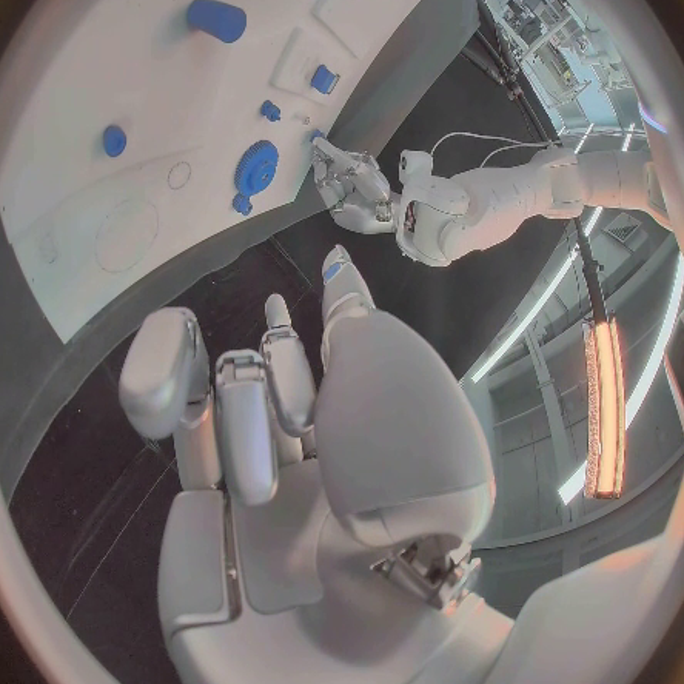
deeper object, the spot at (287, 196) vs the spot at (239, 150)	The spot at (287, 196).
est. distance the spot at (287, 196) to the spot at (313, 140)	10.7 centimeters.
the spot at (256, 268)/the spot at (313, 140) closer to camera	The spot at (313, 140).
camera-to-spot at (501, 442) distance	214.4 centimeters.
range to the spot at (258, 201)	26.8 centimeters.
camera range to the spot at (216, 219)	21.4 centimeters.
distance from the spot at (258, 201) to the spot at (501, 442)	316.1 centimeters.
